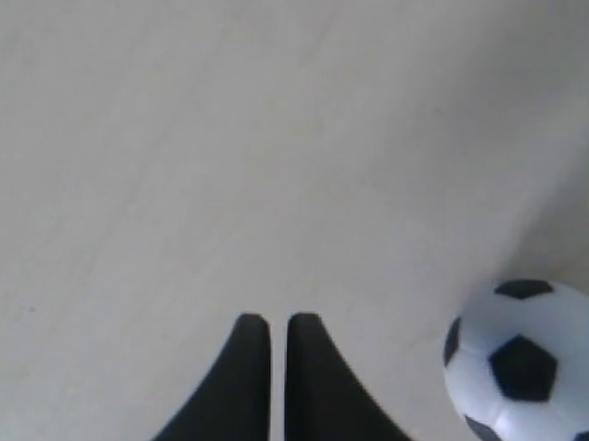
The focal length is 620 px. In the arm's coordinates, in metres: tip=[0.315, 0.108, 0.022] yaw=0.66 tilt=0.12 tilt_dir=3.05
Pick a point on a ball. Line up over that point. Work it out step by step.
Ball: at (537, 375)
Where the gripper would land: (289, 297)
Error right in the picture ≈ 0.046 m
Error up in the picture ≈ 0.004 m
Picture right, in the arm's axes = (cos(yaw), sin(yaw)) = (cos(0.66), sin(0.66)) = (0.790, 0.613)
Picture up, in the arm's axes = (-sin(yaw), cos(yaw)) = (-0.613, 0.790)
Move = error right × picture right + error up × picture up = 0.046 × (0.790, 0.613) + 0.004 × (-0.613, 0.790) = (0.034, 0.031) m
Goal = tip + move = (0.315, 0.108) + (0.034, 0.031) = (0.349, 0.139) m
Distance to move = √(0.034² + 0.031²) = 0.046 m
Lined up before the move (within 0.02 m)? 0.046 ≥ 0.02, so no
